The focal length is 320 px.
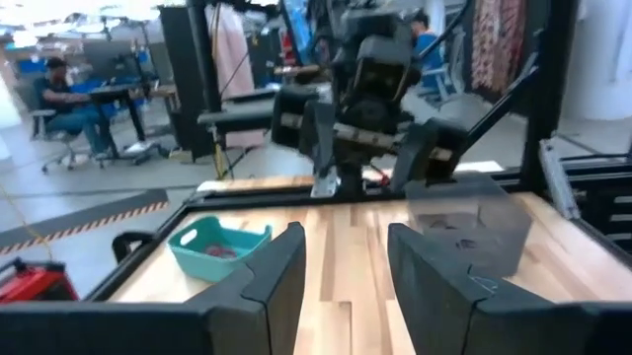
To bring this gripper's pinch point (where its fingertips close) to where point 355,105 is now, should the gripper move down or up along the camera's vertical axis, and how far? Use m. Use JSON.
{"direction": "up", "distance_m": 0.093}

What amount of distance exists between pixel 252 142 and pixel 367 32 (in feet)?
11.942

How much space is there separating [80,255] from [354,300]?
2.523m

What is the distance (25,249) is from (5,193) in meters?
1.873

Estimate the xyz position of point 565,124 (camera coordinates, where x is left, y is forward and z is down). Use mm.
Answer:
(-2816, 3614, -640)

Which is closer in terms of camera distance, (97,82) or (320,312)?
(320,312)

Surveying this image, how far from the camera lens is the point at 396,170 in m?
0.261

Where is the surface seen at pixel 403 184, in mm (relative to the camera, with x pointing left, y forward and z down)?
(-67, 252, 3)

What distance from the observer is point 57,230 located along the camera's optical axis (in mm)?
2659

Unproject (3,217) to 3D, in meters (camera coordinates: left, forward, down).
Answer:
(2.989, 3.006, 0.349)

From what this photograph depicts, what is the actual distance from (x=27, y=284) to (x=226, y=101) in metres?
1.137

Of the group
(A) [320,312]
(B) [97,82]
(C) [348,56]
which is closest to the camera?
(C) [348,56]

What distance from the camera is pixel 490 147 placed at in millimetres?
3081

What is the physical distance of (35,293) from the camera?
133.4 centimetres

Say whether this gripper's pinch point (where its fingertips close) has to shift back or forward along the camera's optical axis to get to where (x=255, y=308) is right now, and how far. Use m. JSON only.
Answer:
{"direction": "back", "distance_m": 0.054}

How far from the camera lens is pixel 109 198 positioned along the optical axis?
126.76 inches

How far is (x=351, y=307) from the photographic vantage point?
406 millimetres

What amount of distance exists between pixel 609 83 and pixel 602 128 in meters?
0.515

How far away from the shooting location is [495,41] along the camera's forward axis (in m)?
4.284

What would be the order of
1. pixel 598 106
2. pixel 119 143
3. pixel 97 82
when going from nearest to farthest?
1. pixel 598 106
2. pixel 97 82
3. pixel 119 143

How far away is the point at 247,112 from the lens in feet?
3.367

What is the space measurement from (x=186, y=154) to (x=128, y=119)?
4.972ft

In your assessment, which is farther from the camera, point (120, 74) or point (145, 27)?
point (145, 27)

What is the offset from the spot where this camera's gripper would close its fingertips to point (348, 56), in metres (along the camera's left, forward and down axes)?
(-0.020, 0.223, -0.148)

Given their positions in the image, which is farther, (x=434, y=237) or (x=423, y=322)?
(x=434, y=237)

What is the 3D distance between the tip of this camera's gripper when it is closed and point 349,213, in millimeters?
529

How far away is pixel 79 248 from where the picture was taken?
231.6 centimetres
